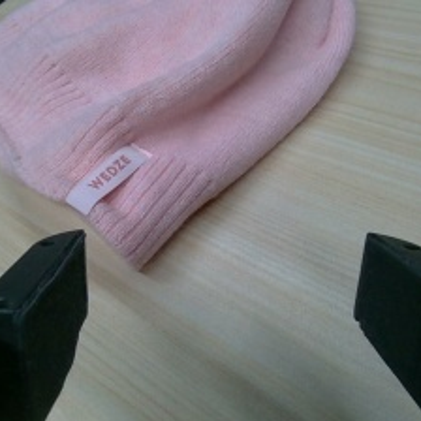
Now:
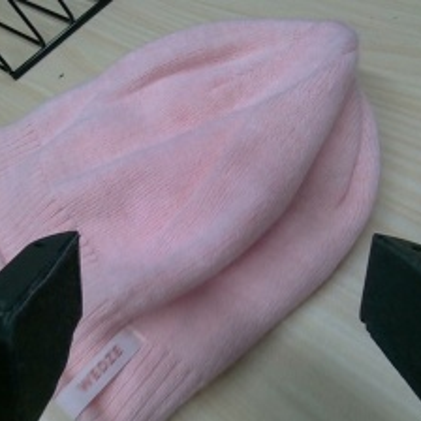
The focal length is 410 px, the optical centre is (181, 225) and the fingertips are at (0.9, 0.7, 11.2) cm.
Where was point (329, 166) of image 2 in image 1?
[307, 11]
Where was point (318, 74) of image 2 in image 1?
out of view
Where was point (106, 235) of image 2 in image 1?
[100, 89]
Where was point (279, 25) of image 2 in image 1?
out of view
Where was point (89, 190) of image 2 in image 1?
[82, 43]
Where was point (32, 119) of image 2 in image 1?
[16, 15]
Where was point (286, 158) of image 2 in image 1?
out of view
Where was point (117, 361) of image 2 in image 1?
[126, 167]
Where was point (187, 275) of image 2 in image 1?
[189, 81]
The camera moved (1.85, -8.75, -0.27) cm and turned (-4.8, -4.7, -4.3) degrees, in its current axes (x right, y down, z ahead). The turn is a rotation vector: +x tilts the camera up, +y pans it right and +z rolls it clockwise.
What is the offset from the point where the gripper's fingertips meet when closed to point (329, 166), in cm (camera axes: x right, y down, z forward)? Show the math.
In image 1: (307, 11)
Lens distortion: small
Corrected for the turn = (307, 11) rotated by (4.8, 4.7, 4.3) degrees = (371, -30)
Shift in y = -30 - 166 = -196 px
Pixels from centre = -30 - 225 = -255 px
Depth = (focal length · move down - pixels from centre · move ahead) / shift = (410 · (-8.75) - (-255) · (-0.27)) / (-196) = (-3587.5 - 68.85) / (-196) = -3656.35 / (-196) = 18.7 cm
Right of the camera = (x - centre x) · depth / focal length = (329 - 181) · 18.7 / 410 = 6.8 cm
Down from the camera = (y - centre y) · depth / focal length = (166 - 225) · 18.7 / 410 = -2.7 cm
From the fingertips = (right, down, depth) - fingertips = (6.8, -2.7, 18.7) - (0.9, 0.7, 11.2) = (5.9, -3.4, 7.5) cm
Between the fingers? no
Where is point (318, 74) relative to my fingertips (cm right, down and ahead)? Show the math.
In image 1: out of view, so can't triangulate
Depth by eye ≈ 17.8 cm
Right of the camera = (x - centre x) · depth / focal length = (318 - 181) · 17.8 / 410 = 5.9 cm
Down from the camera = (y - centre y) · depth / focal length = (74 - 225) · 17.8 / 410 = -6.6 cm
From the fingertips = (right, down, depth) - fingertips = (5.9, -6.6, 17.8) - (0.9, 0.7, 11.2) = (5.0, -7.3, 6.6) cm
Between the fingers? no
